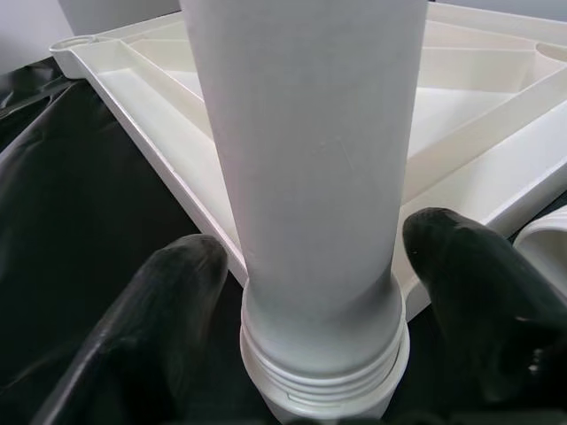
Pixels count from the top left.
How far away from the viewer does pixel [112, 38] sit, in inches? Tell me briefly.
The depth of pixel [112, 38] is 14.9 in.

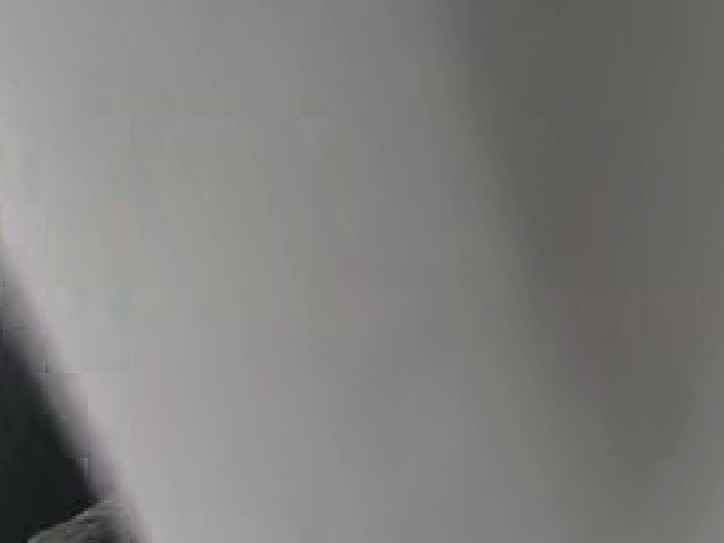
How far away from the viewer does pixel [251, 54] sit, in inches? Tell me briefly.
The depth of pixel [251, 54] is 2.2 in.

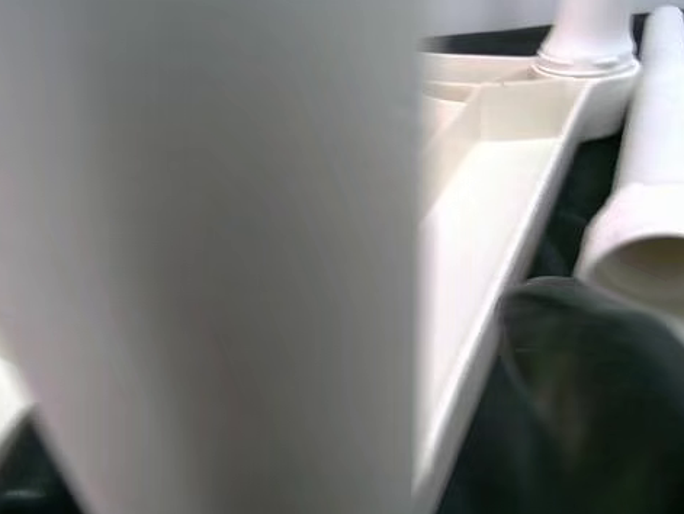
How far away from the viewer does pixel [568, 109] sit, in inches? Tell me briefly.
The depth of pixel [568, 109] is 11.8 in.

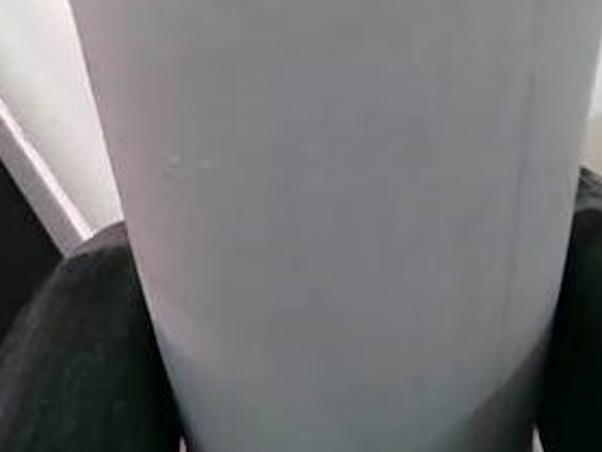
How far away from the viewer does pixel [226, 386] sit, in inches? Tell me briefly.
The depth of pixel [226, 386] is 2.7 in.

